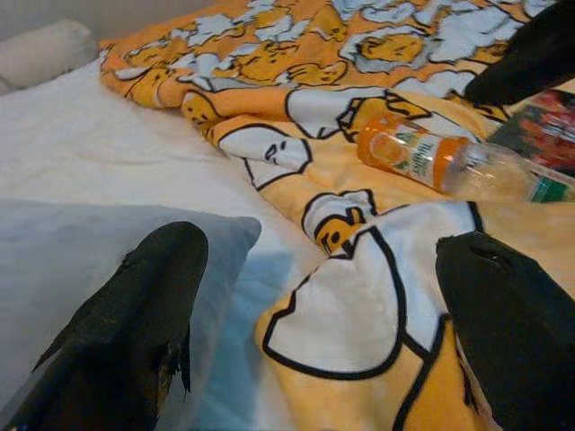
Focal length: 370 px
I'm wondering whether the bottle is less wide than 30 mm.
[a] Yes
[b] No
b
The length of the bottle is what?
[a] 164 mm
[b] 298 mm
a
farther from camera: the grey pillow at (60, 250) or the bottle?
[a] the grey pillow
[b] the bottle
b
